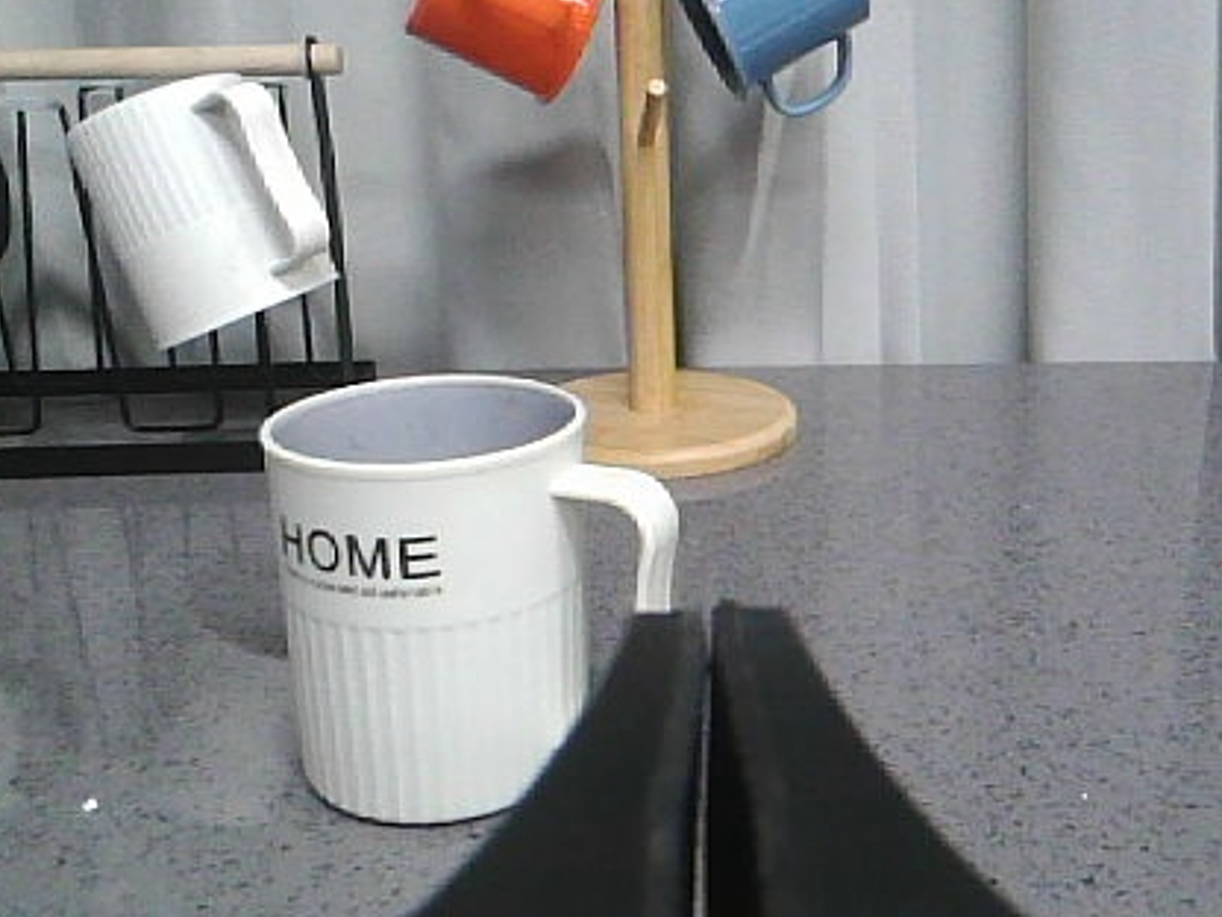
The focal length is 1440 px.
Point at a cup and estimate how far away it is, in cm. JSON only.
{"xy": [427, 489], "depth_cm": 34.0}
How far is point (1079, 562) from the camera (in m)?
0.52
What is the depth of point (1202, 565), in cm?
51.6
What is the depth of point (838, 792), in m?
0.08
